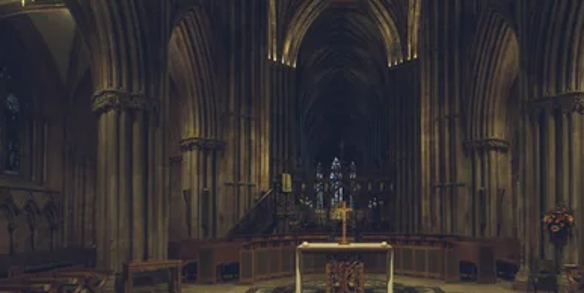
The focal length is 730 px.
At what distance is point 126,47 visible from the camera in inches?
691

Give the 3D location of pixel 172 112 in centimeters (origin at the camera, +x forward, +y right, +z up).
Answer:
(3012, -486, 140)

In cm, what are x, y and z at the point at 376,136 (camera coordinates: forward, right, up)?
(6292, 738, 85)

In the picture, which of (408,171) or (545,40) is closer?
(545,40)

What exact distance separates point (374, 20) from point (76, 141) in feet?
68.9

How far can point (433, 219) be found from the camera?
28.7 meters

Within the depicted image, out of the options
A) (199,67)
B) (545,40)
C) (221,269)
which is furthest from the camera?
(199,67)

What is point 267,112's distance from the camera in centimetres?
3192

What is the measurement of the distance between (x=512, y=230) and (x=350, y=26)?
27415 mm

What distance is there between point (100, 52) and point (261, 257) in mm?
7510

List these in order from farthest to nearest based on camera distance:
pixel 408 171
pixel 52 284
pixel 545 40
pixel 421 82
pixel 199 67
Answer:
pixel 408 171
pixel 421 82
pixel 199 67
pixel 545 40
pixel 52 284

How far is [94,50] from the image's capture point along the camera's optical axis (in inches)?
684

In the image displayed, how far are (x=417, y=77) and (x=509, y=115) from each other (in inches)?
349

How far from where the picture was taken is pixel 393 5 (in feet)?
131

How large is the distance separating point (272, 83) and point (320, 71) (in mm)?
20275

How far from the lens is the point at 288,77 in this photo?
43111 mm

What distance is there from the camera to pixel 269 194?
27.7 m

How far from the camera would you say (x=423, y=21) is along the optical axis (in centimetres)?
3117

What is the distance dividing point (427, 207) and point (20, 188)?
49.7 feet

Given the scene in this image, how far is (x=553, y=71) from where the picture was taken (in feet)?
57.3

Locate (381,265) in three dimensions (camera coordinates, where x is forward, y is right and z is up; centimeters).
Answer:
(2392, 294, -391)

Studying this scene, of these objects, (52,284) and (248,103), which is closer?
(52,284)

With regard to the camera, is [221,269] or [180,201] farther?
[180,201]
